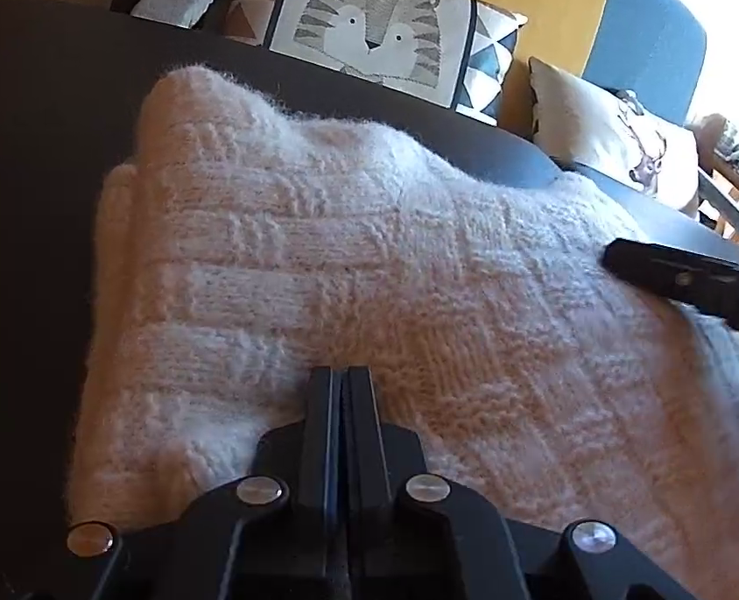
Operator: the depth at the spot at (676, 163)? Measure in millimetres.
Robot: Looks like 1044 millimetres.
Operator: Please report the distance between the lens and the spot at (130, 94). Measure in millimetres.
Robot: Roughly 296 millimetres from the viewpoint.
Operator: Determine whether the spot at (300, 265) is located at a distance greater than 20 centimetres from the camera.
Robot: No
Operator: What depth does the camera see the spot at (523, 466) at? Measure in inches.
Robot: It's about 4.9 inches away.
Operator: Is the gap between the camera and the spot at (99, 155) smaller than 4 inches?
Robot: No
